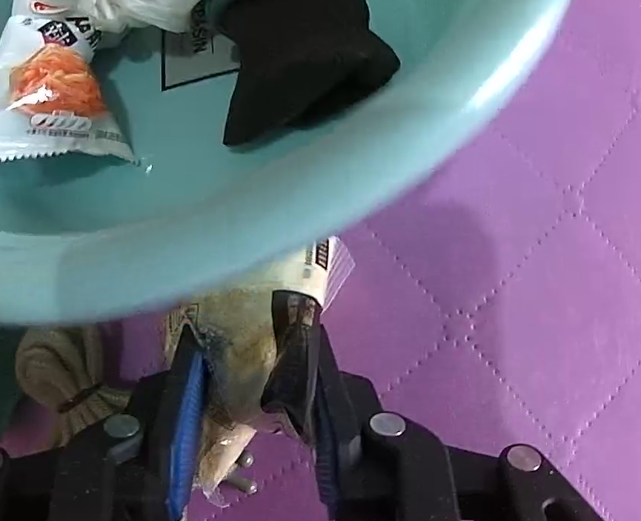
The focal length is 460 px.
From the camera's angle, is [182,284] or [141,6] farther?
[141,6]

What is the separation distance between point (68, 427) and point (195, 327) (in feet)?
0.22

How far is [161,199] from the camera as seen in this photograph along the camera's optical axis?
16.4 centimetres

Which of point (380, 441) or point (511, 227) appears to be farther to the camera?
point (511, 227)

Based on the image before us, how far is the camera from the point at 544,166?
149 millimetres

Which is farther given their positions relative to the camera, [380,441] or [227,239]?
[380,441]

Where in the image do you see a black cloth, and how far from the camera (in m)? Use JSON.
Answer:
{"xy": [300, 41], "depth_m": 0.129}

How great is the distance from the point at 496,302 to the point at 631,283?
0.177ft

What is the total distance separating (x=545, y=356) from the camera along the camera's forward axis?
0.445ft

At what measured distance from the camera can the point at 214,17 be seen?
134 millimetres

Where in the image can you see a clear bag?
[241, 353]

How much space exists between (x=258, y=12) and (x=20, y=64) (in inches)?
3.61

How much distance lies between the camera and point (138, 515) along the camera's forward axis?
0.216 ft

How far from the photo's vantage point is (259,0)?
5.10 inches

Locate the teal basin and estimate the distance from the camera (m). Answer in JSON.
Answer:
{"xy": [447, 109], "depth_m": 0.060}

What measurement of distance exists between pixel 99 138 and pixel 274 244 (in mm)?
128

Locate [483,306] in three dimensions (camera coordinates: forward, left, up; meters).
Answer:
(0.143, -0.054, -0.016)

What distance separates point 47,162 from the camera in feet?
0.53

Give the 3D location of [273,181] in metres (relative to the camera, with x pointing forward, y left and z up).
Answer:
(0.060, 0.006, 0.010)

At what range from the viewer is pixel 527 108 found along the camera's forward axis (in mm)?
155

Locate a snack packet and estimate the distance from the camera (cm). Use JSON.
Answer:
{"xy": [48, 93], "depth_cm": 13.3}
